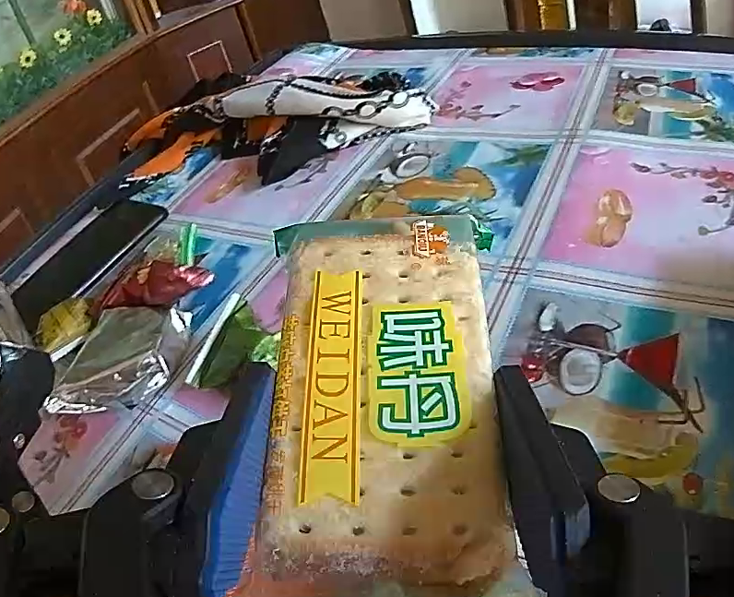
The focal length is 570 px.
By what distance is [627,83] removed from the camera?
417mm

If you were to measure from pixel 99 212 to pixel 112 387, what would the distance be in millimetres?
269

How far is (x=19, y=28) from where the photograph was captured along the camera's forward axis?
1.04 meters

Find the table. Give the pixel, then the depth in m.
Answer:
(666,184), 0.313 m

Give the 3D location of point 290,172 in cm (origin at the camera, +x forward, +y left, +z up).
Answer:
(43.8, 6.1, 9.9)

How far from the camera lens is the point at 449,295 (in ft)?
0.43

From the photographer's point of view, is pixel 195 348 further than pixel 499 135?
No

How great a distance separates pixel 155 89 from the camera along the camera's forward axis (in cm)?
134.5

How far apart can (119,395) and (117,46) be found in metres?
1.30

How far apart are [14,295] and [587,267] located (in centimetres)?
42.8

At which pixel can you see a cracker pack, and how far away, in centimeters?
(384, 414), 11.1 centimeters

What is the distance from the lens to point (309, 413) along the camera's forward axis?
0.11 metres

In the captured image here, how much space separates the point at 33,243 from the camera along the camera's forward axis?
465 millimetres

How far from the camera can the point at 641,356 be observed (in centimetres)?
23.3

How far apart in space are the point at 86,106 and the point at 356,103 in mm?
1030

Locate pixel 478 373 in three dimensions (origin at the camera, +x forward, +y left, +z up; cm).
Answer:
(11.6, -2.3, -1.6)

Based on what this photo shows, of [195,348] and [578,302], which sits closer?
[578,302]

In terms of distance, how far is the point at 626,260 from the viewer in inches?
10.94

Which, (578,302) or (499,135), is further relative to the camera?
(499,135)
